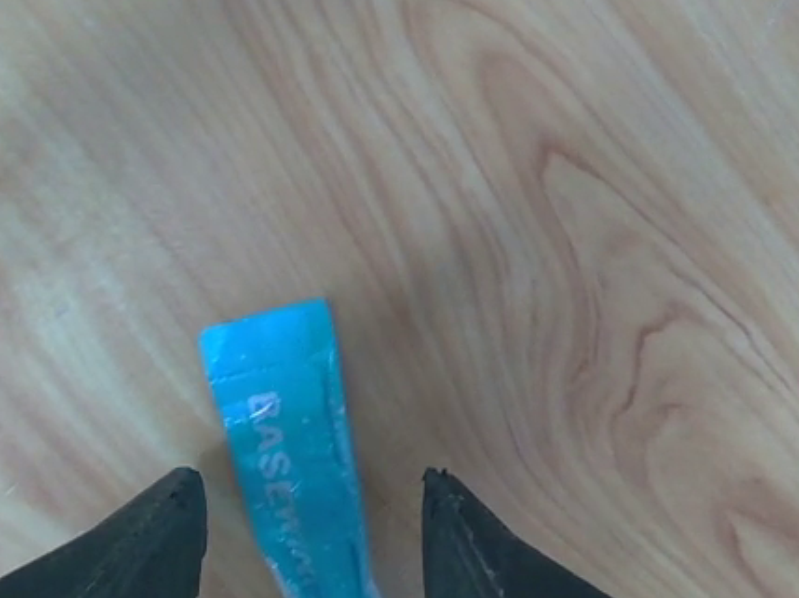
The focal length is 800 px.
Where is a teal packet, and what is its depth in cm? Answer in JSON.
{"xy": [295, 489], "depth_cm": 15.1}
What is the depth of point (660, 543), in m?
0.165
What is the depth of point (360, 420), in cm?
15.6
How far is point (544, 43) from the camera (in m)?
0.149
